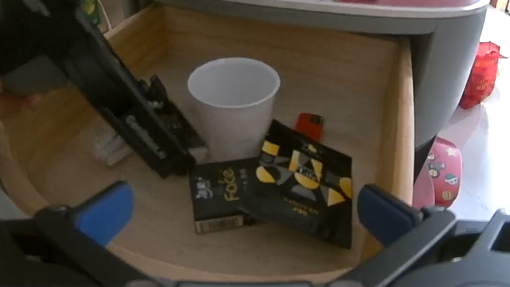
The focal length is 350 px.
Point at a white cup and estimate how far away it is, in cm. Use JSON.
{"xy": [234, 91], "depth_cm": 26.6}
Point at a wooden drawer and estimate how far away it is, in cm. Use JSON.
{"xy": [351, 79], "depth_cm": 35.8}
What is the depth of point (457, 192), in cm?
71.6
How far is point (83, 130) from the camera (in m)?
0.306
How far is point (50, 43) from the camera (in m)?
0.159
